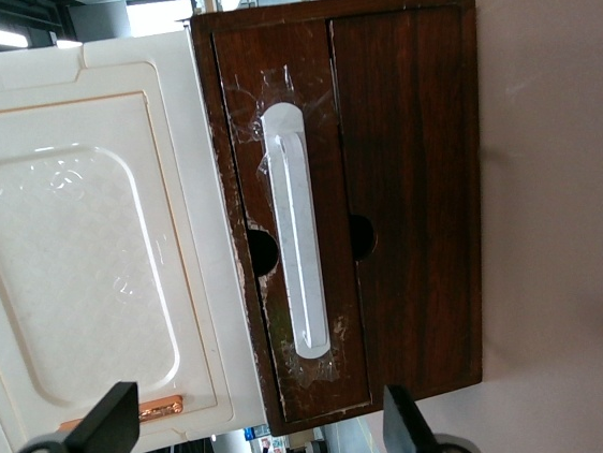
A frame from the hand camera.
**Question:** How far from the camera would you say the drawer seen at (312, 384) is?
(A) 0.230m
(B) 0.374m
**Answer:** B

**Question:** Which has the larger distance to the camera, the surface at (294, 331) or the surface at (68, 52)?
(A) the surface at (294, 331)
(B) the surface at (68, 52)
**Answer:** A

**Question:** Has the surface at (245, 172) got more than 0.2m of space between it and the camera?
(A) No
(B) Yes
**Answer:** B

**Question:** What's the range from the camera to the surface at (391, 368)?
(A) 0.762m
(B) 0.386m
(C) 0.099m
(D) 0.195m
**Answer:** B

**Question:** Report the depth value at the surface at (120, 324).
(A) 0.499m
(B) 0.332m
(C) 0.220m
(D) 0.752m
**Answer:** B

**Question:** Depth reading at the surface at (306, 425)?
(A) 0.265m
(B) 0.126m
(C) 0.183m
(D) 0.384m
**Answer:** D

**Question:** What distance is the surface at (481, 190) from the camera at?
(A) 0.353m
(B) 0.772m
**Answer:** A

**Question:** What's the as-the-crow-flies distance from the drawer seen at (312, 384) to the surface at (294, 331)?
(A) 0.143m
(B) 0.208m
(C) 0.099m
(D) 0.068m
**Answer:** D

